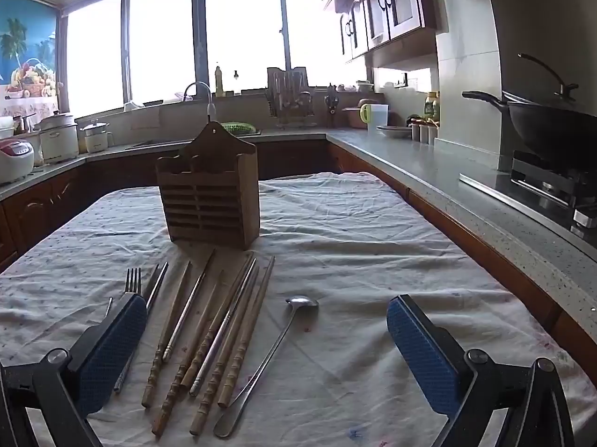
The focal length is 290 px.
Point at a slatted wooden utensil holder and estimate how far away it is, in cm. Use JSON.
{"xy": [208, 185], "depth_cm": 40.4}
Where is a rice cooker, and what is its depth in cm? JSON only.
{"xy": [57, 130], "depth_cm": 137.5}
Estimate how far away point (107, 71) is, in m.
1.970
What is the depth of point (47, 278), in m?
0.347
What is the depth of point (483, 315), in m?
0.224
